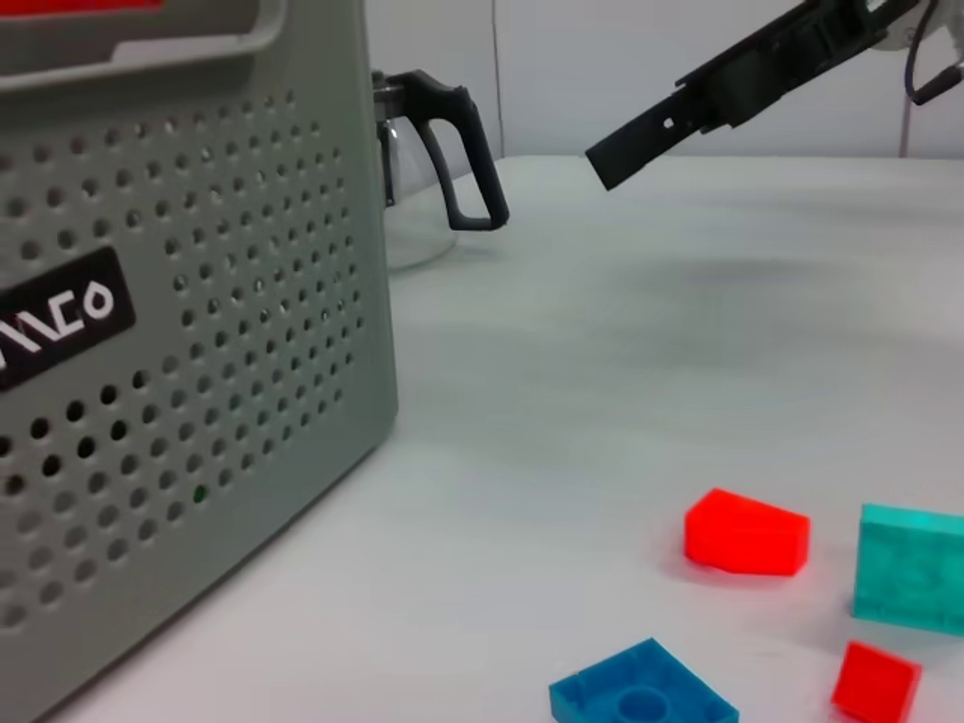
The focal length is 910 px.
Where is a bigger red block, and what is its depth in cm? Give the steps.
Location: (744, 535)
Edge pixels: (686, 520), (808, 553)
Size in pixels = sqrt((808 - 686)^2 + (553 - 520)^2) = 126 px
True size ≈ 3.7 cm
Depth = focal length * true size / size in pixels = 910 * 3.7 / 126 = 26.7 cm
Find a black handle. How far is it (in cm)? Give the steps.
Location: (430, 101)
Edge pixels: (422, 71), (490, 229)
Size in pixels = sqrt((490 - 422)^2 + (229 - 71)^2) = 172 px
True size ≈ 10.7 cm
Depth = focal length * true size / size in pixels = 910 * 10.7 / 172 = 56.6 cm
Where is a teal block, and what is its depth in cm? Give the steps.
Location: (912, 550)
Edge pixels: (907, 626), (918, 512)
Size in pixels = sqrt((918 - 907)^2 + (626 - 512)^2) = 115 px
True size ≈ 3.3 cm
Depth = focal length * true size / size in pixels = 910 * 3.3 / 115 = 26.1 cm
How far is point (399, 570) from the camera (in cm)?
29.7
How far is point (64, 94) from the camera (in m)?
0.214
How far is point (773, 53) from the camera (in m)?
0.343
